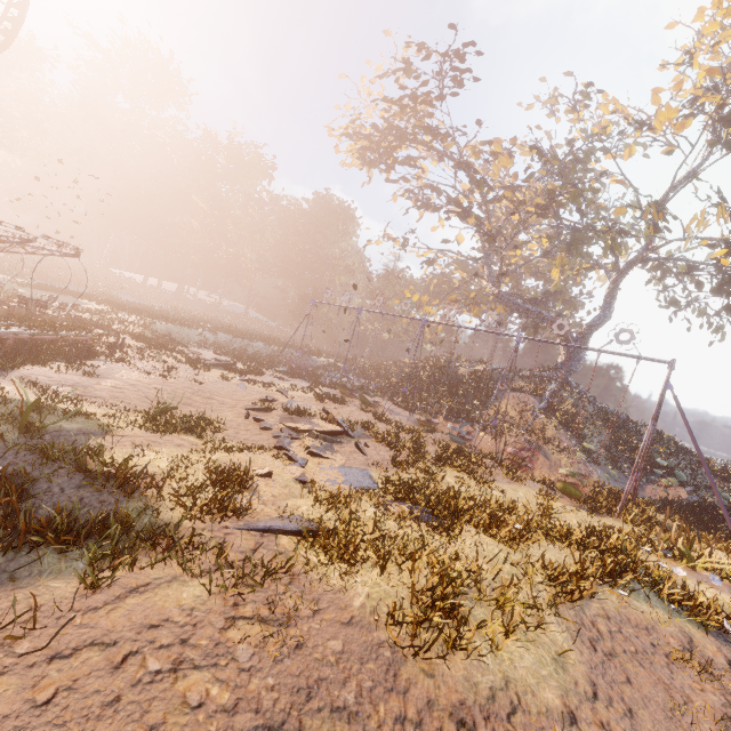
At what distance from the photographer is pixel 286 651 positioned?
392cm

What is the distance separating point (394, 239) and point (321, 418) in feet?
77.7

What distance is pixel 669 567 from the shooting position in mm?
8297

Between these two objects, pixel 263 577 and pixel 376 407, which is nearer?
pixel 263 577

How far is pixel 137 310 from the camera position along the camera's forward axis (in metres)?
30.8

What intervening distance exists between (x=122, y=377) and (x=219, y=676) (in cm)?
1167

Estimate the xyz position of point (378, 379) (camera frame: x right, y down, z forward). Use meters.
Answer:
(1.33, 1.44, 36.91)

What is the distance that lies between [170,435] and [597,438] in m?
25.2

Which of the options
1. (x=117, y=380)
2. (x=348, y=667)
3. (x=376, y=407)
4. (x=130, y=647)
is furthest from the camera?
(x=376, y=407)

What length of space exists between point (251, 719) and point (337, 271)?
68.5 metres

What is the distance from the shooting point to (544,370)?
31.1 metres

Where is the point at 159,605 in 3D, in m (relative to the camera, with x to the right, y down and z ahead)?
(-2.29, 2.67, 4.07)

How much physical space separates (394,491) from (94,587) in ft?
20.0

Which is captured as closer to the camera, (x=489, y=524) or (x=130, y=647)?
(x=130, y=647)

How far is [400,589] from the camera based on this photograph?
502 cm

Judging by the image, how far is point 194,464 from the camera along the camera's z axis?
7.57m

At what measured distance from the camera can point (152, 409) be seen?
10969 millimetres

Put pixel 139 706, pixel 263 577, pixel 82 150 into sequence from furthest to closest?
pixel 82 150 → pixel 263 577 → pixel 139 706

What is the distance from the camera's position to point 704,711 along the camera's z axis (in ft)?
15.4

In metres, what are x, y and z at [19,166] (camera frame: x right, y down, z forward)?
(-67.35, -38.85, 71.25)

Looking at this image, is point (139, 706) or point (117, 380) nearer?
point (139, 706)

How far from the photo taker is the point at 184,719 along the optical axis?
305 centimetres

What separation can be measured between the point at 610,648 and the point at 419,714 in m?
3.71
